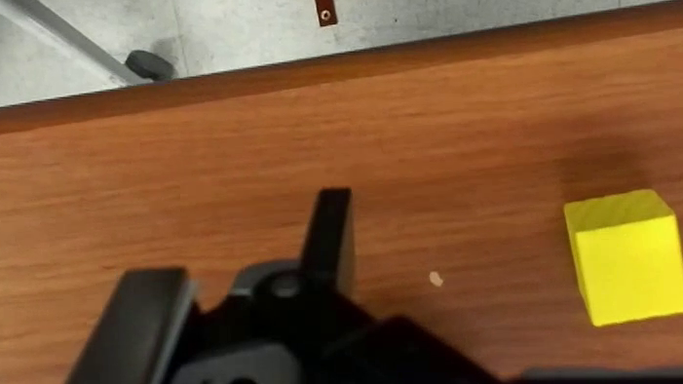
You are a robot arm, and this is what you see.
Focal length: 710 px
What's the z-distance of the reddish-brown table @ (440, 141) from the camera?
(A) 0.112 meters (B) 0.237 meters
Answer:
B
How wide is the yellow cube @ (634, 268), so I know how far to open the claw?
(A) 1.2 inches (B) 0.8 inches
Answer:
A
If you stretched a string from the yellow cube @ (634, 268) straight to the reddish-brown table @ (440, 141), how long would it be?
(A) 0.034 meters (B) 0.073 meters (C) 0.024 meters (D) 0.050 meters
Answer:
B
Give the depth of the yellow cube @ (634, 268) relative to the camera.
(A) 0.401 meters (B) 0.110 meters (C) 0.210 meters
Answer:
C
